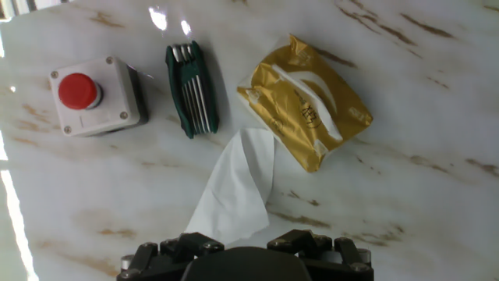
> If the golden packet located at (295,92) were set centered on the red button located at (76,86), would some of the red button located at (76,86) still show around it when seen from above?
no
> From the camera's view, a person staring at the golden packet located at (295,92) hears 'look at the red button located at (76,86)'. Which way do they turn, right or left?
left
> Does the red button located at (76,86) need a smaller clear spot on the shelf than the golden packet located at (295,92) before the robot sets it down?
yes
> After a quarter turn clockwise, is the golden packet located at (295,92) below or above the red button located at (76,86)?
below
